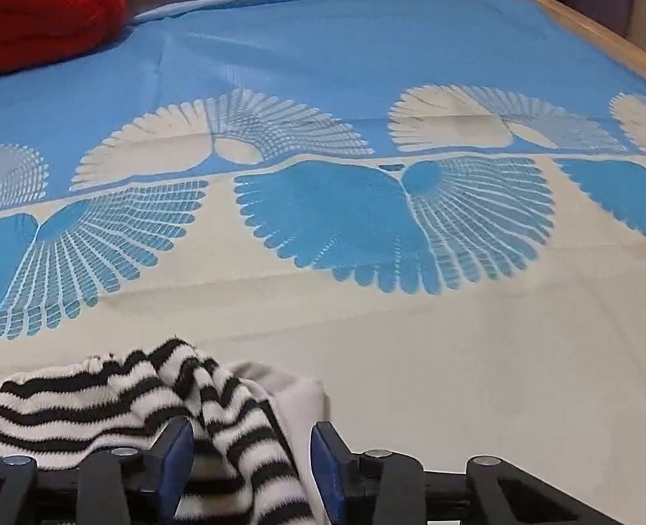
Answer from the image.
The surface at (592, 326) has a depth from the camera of 28 cm.
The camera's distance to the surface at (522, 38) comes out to 71 cm.
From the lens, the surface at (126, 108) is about 51 cm away.
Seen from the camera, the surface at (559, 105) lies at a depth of 53 cm.
